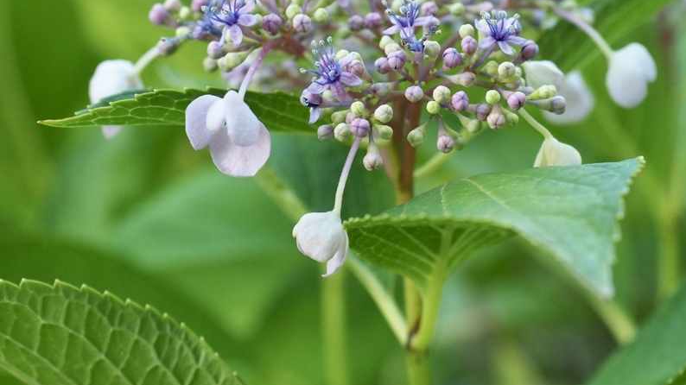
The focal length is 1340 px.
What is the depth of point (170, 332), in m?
0.245
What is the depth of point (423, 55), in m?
0.235
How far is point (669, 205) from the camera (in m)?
0.373
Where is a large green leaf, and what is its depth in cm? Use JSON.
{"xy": [499, 214], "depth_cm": 20.9}
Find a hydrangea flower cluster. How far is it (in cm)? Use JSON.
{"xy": [382, 47], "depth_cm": 23.7}
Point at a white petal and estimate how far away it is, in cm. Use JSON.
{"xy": [630, 74], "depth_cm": 26.7}
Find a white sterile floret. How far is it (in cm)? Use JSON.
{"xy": [228, 134], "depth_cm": 22.9}
